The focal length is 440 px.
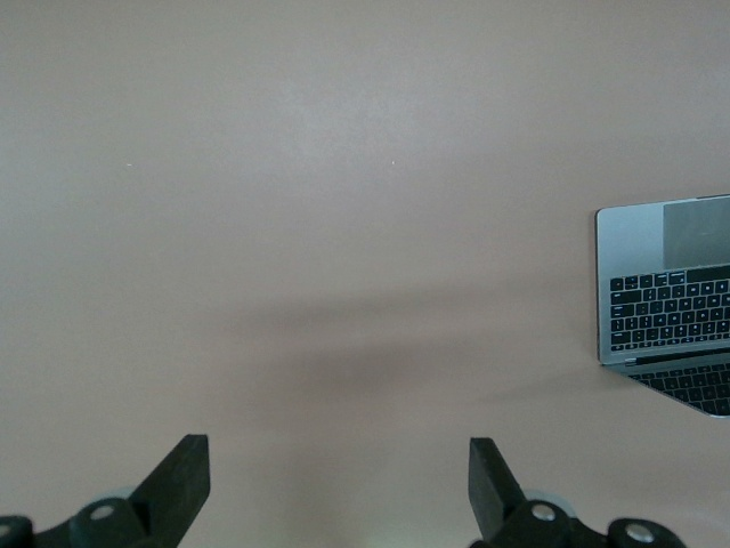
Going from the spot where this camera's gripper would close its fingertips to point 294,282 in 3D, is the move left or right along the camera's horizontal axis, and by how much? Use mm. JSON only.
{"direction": "left", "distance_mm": 85}

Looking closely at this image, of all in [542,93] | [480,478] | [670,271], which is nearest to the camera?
[480,478]

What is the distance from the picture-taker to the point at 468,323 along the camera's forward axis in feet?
1.920

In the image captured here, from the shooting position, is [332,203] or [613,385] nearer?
[332,203]

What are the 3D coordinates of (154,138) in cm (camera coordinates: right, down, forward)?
(-26.4, -17.3, 54.1)

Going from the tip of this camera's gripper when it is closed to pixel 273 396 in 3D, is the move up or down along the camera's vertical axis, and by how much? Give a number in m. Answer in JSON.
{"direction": "down", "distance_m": 0.098}

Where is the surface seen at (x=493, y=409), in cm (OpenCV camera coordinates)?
(17.2, 17.9, 60.6)

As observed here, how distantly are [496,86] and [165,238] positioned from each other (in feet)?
1.487

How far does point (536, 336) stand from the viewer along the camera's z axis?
589mm

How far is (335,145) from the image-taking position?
0.544 metres

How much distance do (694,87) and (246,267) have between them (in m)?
0.597

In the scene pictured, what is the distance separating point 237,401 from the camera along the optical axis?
602 millimetres

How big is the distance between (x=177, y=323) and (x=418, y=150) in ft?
1.261

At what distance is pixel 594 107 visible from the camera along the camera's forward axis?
1.766 ft

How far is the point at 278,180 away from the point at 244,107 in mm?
96

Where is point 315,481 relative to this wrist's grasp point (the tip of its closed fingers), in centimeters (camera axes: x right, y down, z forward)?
(-6.5, 22.4, 46.0)

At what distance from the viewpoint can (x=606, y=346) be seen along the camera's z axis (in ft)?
1.928

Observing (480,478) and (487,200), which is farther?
(487,200)

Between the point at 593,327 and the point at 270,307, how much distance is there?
0.429 m

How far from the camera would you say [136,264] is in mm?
569

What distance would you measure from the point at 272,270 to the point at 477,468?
1.519 ft

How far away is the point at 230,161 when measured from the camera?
54.7 centimetres

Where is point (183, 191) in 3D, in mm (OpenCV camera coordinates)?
(-233, -110, 553)

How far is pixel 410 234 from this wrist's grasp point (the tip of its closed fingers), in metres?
0.422

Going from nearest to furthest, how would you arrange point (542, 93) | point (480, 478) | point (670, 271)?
point (480, 478)
point (542, 93)
point (670, 271)

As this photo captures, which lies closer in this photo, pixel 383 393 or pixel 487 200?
pixel 487 200

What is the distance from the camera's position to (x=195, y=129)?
0.540m
